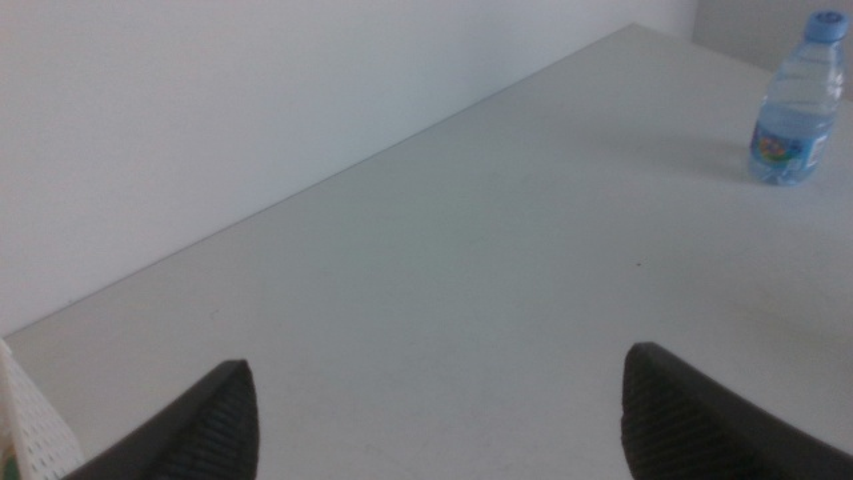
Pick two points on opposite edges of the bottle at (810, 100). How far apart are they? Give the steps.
Real span ≈ 6.4 cm
Endpoints: (769, 86), (837, 109)
Span in the image = sqrt((837 - 769)^2 + (109 - 86)^2) = 72 px
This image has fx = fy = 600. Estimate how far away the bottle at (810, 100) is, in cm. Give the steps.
Depth = focal length * real span / span in the image = 600 * 6.4 / 72 = 53.3 cm
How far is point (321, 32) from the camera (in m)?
0.65
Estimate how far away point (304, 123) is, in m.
0.69
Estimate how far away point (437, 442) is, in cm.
46.5
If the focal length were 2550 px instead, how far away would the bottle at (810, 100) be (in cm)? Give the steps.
Depth = focal length * real span / span in the image = 2550 * 6.4 / 72 = 226.7 cm
